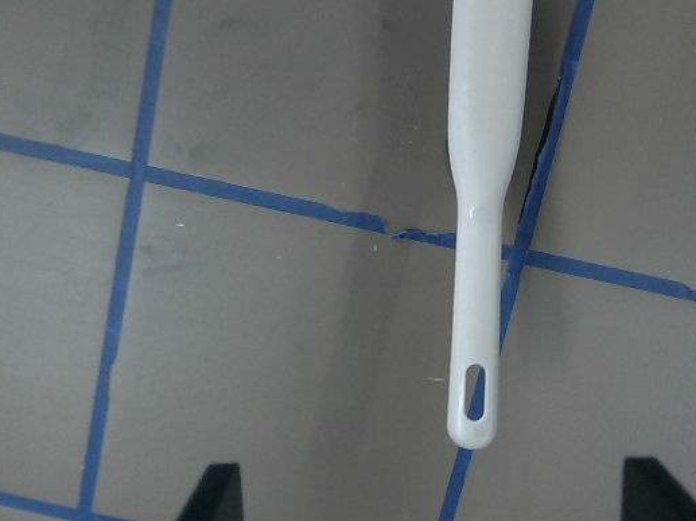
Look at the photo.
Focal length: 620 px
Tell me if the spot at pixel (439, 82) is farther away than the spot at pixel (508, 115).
Yep
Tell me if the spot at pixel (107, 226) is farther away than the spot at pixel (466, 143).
Yep
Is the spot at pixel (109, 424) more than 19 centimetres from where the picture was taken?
Yep
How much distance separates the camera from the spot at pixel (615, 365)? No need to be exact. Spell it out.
Thirty-nine centimetres
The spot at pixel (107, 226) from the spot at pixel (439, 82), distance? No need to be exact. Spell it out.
Twenty-two centimetres
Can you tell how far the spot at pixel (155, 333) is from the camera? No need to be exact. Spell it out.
Forty-one centimetres
